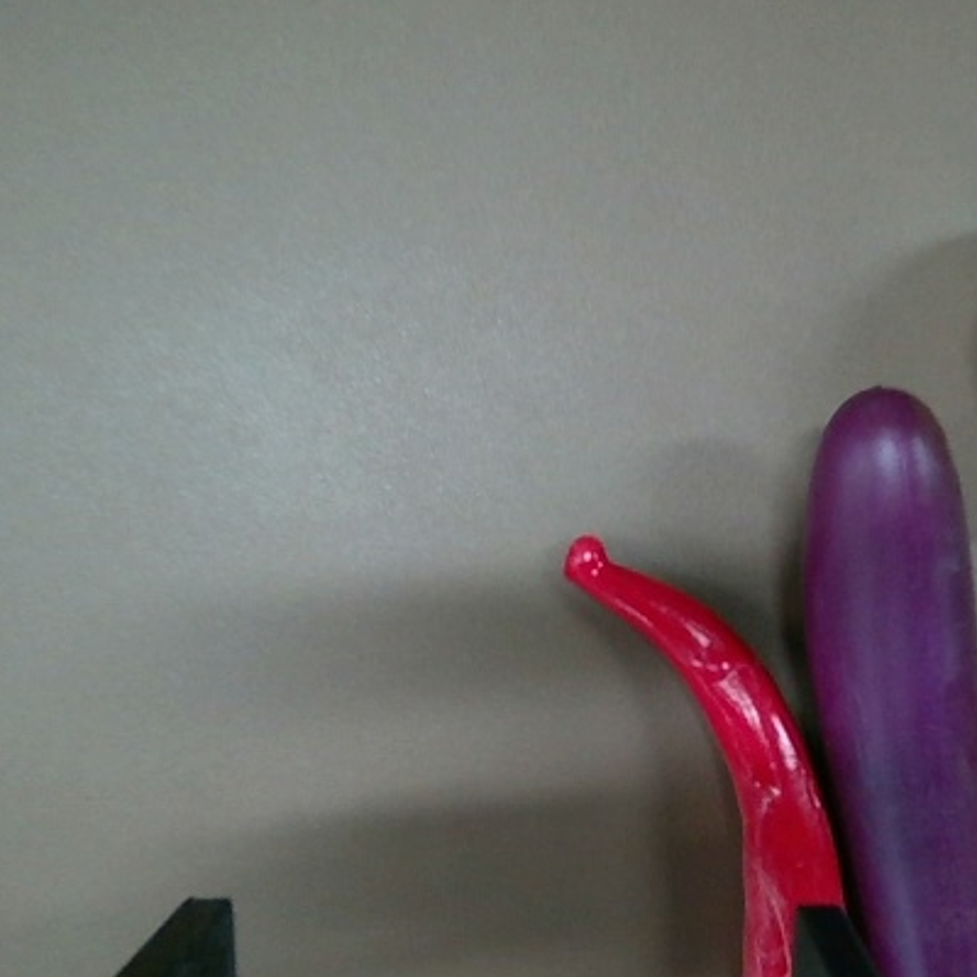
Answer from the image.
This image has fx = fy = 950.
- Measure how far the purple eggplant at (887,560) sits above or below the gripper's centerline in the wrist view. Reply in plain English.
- Approximately 59 millimetres up.
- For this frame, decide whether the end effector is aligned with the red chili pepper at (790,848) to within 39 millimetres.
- no
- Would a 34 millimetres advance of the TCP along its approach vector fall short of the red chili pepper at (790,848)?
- yes
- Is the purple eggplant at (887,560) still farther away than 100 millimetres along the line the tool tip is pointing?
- no
